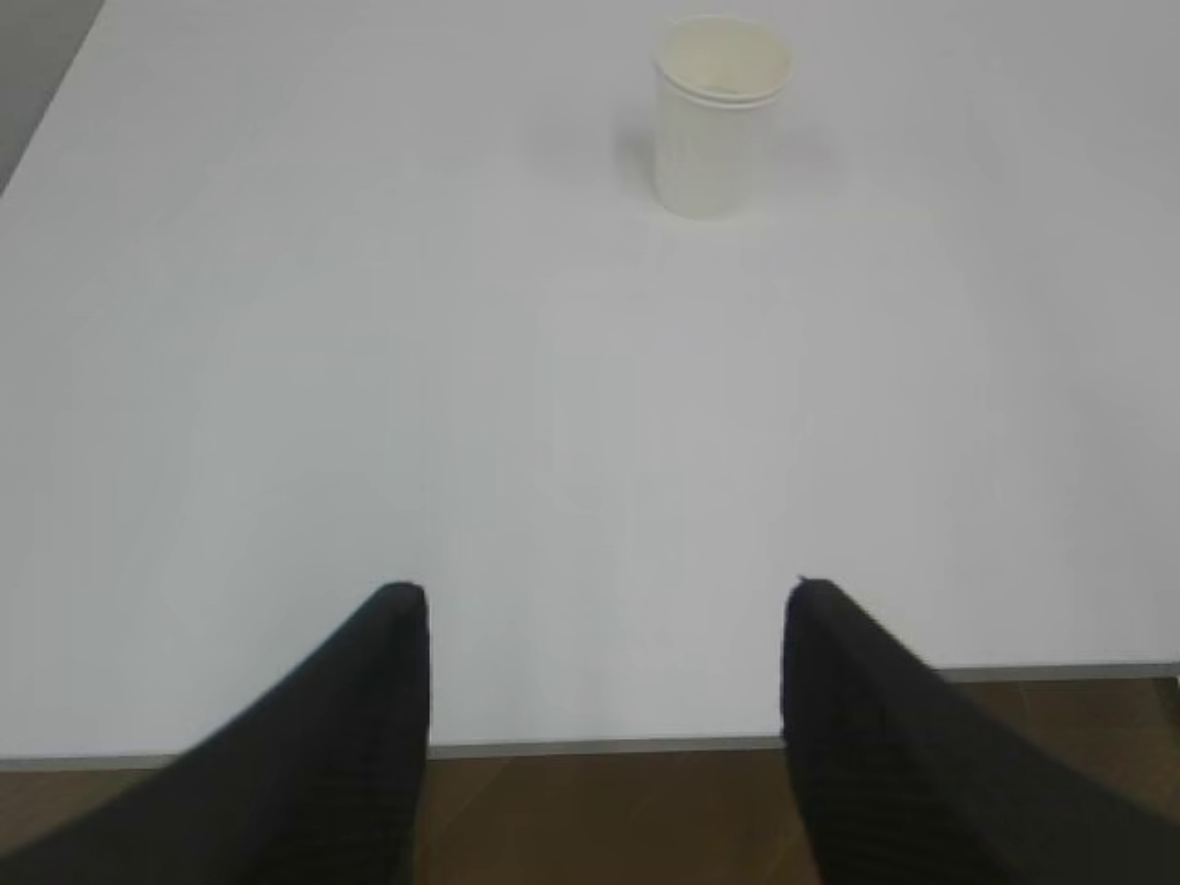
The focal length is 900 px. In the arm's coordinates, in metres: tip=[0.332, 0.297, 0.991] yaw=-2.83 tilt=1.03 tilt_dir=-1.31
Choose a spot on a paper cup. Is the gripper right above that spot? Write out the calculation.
Paper cup: pixel (719, 115)
Where the gripper would land: below the picture
Error right in the picture ≈ 0.072 m
Error up in the picture ≈ 0.349 m
Picture right, in the arm's axes = (cos(yaw), sin(yaw)) = (cos(-2.83), sin(-2.83)) = (-0.952, -0.307)
Picture up, in the arm's axes = (-sin(yaw), cos(yaw)) = (0.307, -0.952)
Move = error right × picture right + error up × picture up = 0.072 × (-0.952, -0.307) + 0.349 × (0.307, -0.952) = (0.039, -0.354) m
New position = tip + move = (0.332, 0.297) + (0.039, -0.354) = (0.371, -0.057) m
Length of the move = √(0.039² + (-0.354)²) = 0.356 m
Lined up (within 0.02 m)? 0.356 ≥ 0.02, so no
